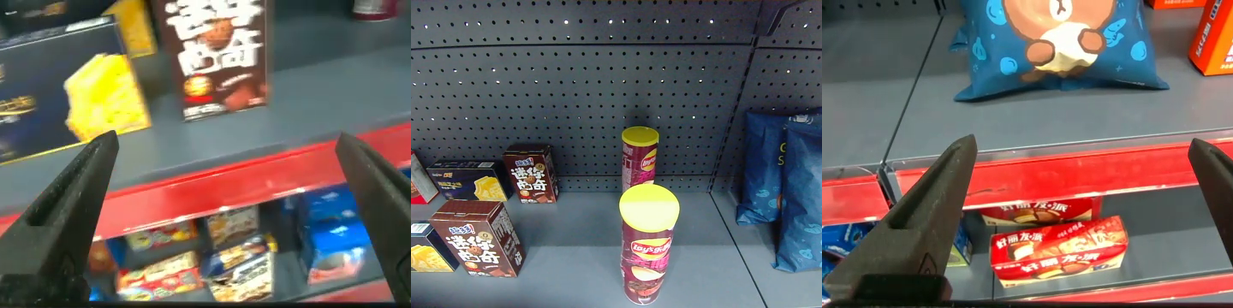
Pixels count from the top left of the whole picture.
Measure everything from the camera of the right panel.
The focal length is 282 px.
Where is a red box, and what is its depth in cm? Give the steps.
Pixel: (1058, 248)
Edge pixels: (990, 262), (1128, 240)
Span in the image = sqrt((1128 - 990)**2 + (262 - 240)**2) = 140 px
Real span ~ 23.4 cm
Distance from the camera = focal length * real span / span in the image = 282 * 23.4 / 140 = 47.1 cm
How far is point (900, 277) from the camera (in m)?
0.061
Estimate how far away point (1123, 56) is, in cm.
23.3
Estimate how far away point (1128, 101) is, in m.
0.264
